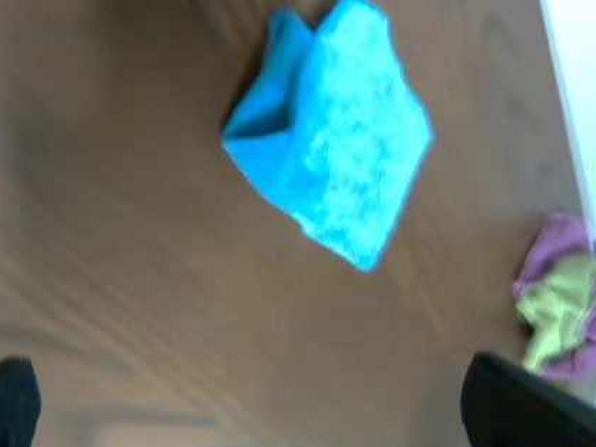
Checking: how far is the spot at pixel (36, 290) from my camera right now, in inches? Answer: around 8.7 inches
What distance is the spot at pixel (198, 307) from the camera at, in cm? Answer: around 29.4 centimetres
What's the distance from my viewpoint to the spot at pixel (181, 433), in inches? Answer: around 12.2 inches
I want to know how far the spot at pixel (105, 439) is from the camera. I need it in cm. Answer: around 26.9 centimetres
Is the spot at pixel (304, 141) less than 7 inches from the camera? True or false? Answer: false
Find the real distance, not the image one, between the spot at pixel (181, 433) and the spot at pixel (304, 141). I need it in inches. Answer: around 8.3 inches
